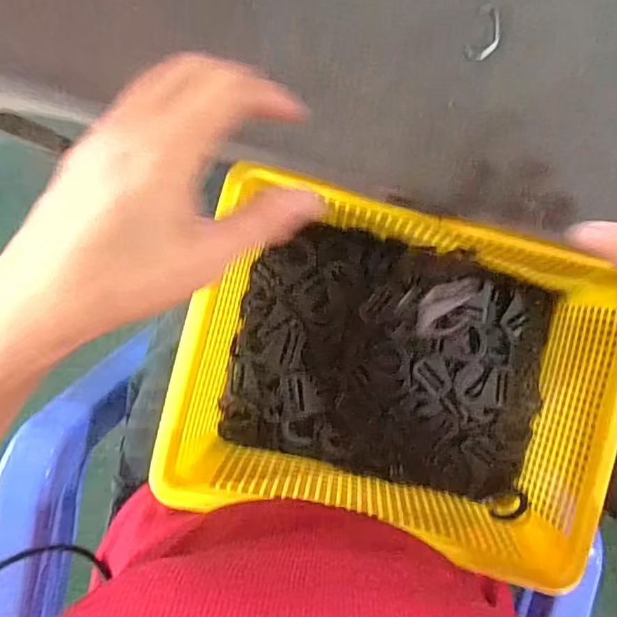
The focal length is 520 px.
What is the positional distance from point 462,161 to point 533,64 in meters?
0.073

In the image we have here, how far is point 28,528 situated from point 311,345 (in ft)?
0.787

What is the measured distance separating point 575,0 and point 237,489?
38.3 centimetres

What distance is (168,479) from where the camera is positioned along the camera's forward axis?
357 millimetres

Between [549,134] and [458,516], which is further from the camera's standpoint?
[458,516]

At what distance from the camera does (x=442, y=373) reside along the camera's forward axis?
415 mm

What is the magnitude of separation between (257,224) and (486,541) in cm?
29.2

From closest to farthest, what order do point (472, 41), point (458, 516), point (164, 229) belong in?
1. point (164, 229)
2. point (472, 41)
3. point (458, 516)

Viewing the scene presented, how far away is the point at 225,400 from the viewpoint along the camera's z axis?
0.420 metres

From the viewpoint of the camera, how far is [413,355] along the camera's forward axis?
41.3 centimetres

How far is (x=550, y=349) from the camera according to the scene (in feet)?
1.394

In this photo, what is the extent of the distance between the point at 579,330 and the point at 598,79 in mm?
190

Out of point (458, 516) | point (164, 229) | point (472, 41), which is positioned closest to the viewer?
point (164, 229)

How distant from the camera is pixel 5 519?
1.304 ft

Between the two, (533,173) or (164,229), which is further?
(533,173)

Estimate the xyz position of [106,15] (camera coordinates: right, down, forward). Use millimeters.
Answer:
(-112, -164, 307)

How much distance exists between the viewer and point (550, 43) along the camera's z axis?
303 mm

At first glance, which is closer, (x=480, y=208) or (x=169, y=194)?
(x=169, y=194)

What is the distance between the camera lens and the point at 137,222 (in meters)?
0.196

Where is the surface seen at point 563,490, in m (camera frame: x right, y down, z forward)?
(0.190, 0.136, 0.372)

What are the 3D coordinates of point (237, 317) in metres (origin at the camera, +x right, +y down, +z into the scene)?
(-0.053, 0.007, 0.410)

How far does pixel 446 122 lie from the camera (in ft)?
1.005

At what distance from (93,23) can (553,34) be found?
0.879 feet
